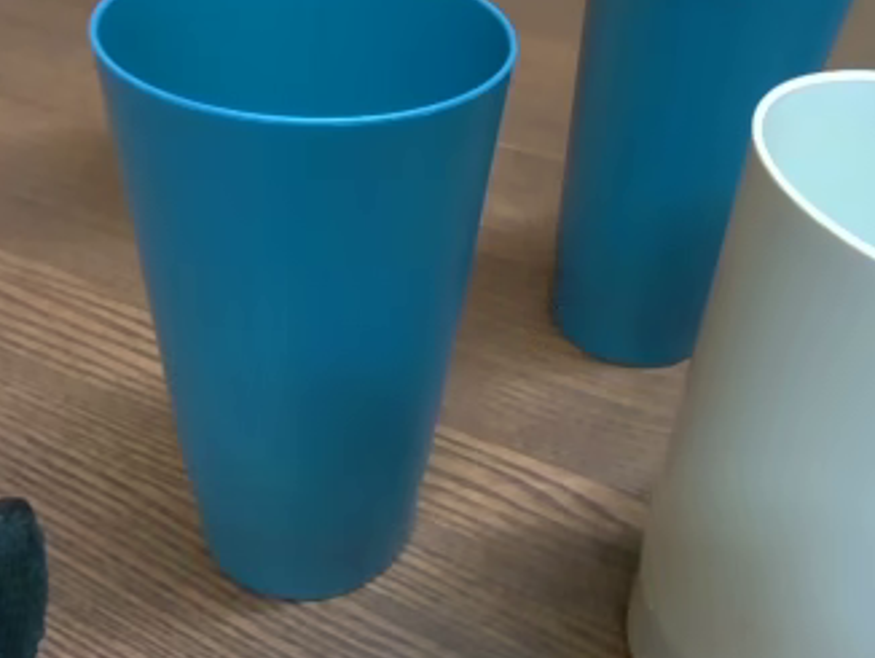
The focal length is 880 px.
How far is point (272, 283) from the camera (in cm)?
17.6
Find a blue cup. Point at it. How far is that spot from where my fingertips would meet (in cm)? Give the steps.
Where the fingertips would meet: pixel (473, 545), depth ≈ 9.5 cm
Blue cup: pixel (307, 68), depth ≈ 23.6 cm
Ahead = object depth - fingertip depth = 23.6 - 9.5 = 14.1 cm
Right of the fingertips ≈ -4.6 cm
Down from the fingertips ≈ -7.9 cm
Total distance = sqrt(ahead^2 + right^2 + down^2) = sqrt(14.1^2 + (-4.6)^2 + (-7.9)^2) = 16.8 cm
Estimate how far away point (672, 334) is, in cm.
34.4
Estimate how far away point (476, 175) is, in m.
0.187
